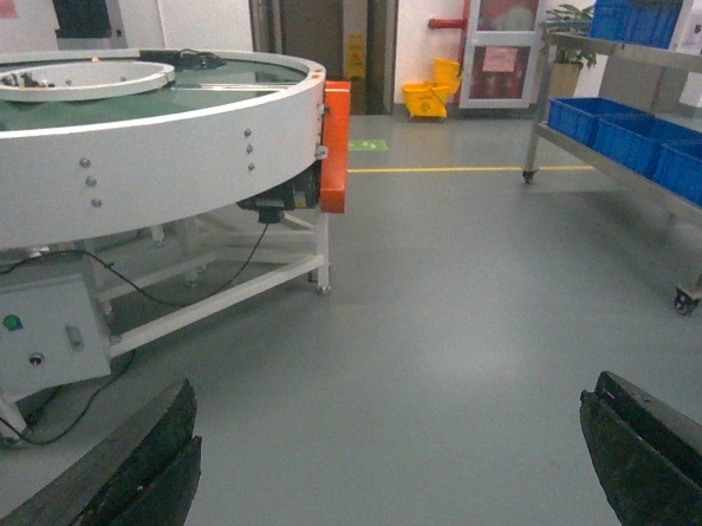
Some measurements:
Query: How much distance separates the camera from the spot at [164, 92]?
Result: It's 1.584 m away.
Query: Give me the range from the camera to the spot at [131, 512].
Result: The spot at [131, 512] sits about 0.074 m away.
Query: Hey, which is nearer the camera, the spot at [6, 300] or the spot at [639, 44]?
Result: The spot at [6, 300].
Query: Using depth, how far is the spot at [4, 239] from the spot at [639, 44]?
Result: Approximately 2.626 m.
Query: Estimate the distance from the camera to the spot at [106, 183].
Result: Roughly 1.041 m from the viewpoint.
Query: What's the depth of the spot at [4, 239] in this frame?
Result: Roughly 1.018 m.
